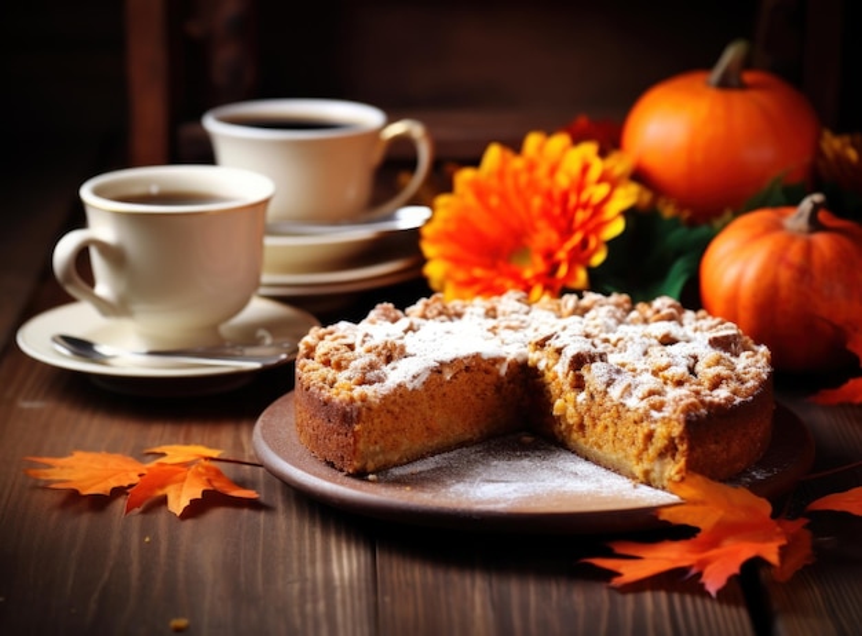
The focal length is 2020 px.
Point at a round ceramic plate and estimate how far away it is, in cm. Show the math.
Location: (506, 481)
Edges: (258, 456), (791, 485)
Span in pixels = sqrt((791 - 258)**2 + (485 - 456)**2) = 534 px
True span ~ 23.6 cm
Distance = focal length * true span / span in pixels = 2020 * 23.6 / 534 = 89.3 cm
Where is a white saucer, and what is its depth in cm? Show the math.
Location: (121, 336)
Edges: (19, 344), (317, 322)
Span in pixels = sqrt((317 - 19)**2 + (344 - 322)**2) = 299 px
True span ~ 15.8 cm
Distance = focal length * true span / span in pixels = 2020 * 15.8 / 299 = 106.7 cm
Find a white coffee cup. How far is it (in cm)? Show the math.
Location: (316, 154)
Edges: (208, 132), (426, 176)
Span in pixels = sqrt((426 - 208)**2 + (176 - 132)**2) = 222 px
True span ~ 12.9 cm
Distance = focal length * true span / span in pixels = 2020 * 12.9 / 222 = 117.4 cm
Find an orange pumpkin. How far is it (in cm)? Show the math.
Location: (720, 135)
Edges: (623, 149), (818, 120)
Span in pixels = sqrt((818 - 623)**2 + (149 - 120)**2) = 197 px
True span ~ 11.6 cm
Distance = focal length * true span / span in pixels = 2020 * 11.6 / 197 = 118.9 cm
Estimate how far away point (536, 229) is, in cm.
109.3
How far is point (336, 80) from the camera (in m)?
1.45
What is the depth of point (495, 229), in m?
1.10
